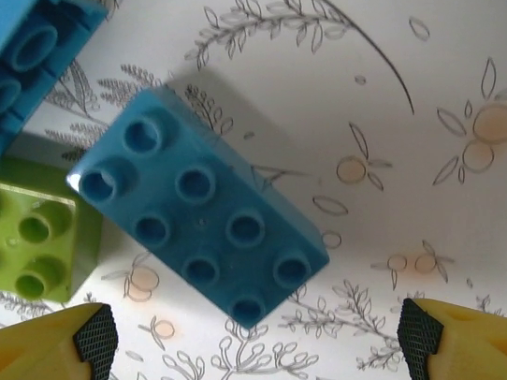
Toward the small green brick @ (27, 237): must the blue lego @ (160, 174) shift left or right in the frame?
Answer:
Left.
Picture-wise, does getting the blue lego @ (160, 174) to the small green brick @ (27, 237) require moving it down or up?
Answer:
Down.
